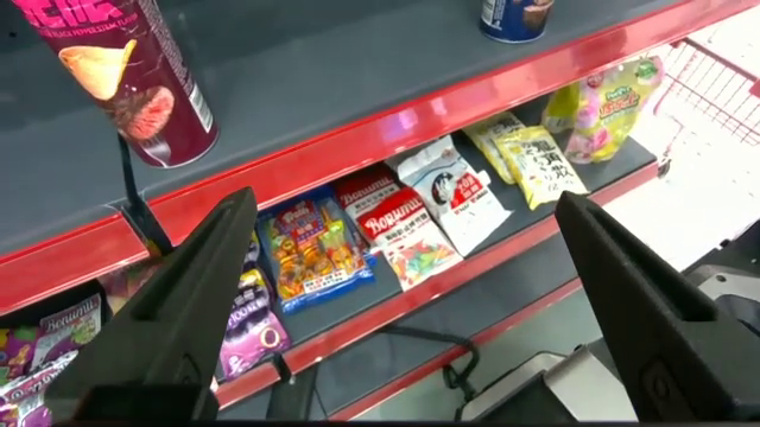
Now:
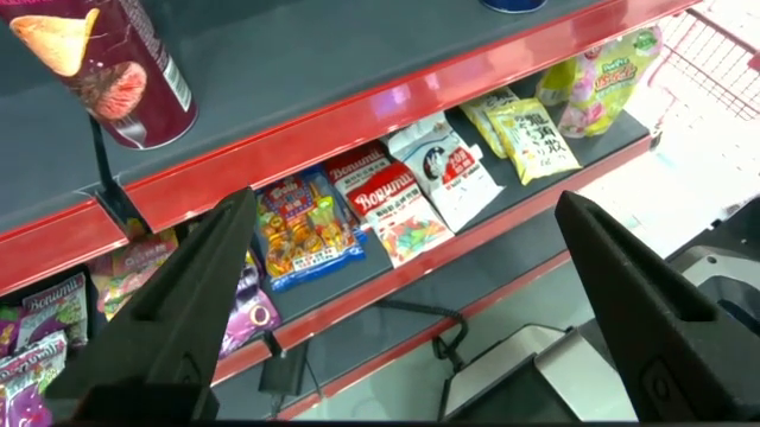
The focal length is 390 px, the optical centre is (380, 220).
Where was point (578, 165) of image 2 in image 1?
[586, 190]
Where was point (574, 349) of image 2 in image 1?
[582, 365]
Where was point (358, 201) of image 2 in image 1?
[367, 225]
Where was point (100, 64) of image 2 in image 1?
[134, 89]
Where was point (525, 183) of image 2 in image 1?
[533, 208]
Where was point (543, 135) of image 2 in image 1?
[550, 161]
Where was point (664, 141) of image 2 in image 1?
[673, 169]
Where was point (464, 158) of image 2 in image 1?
[472, 183]
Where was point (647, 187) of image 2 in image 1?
[659, 214]
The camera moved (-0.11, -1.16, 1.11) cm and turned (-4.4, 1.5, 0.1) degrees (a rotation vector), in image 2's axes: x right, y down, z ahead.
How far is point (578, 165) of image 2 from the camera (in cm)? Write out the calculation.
Same point in image 1: (586, 190)
Lens distortion: small
Without the rotation = (586, 190) rotated by (4.4, -1.5, -0.1) degrees = (575, 160)
Disparity in y = 160 - 165 = -5 px, too small to triangulate
Depth ≈ 77.1 cm
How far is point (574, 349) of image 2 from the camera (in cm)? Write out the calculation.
Same point in image 1: (582, 365)
Lens distortion: small
Without the rotation = (582, 365) rotated by (4.4, -1.5, -0.1) degrees = (565, 330)
Disparity in y = 330 - 349 = -19 px
Pixels from centre = 330 - 220 = 110 px
Depth = (focal length * move down - pixels from centre * move ahead) / disparity = (390 * (-1.16) - 110 * 1.11) / (-19) = (-452.4 - 122.1) / (-19) = -574.5 / (-19) = 30.2 cm
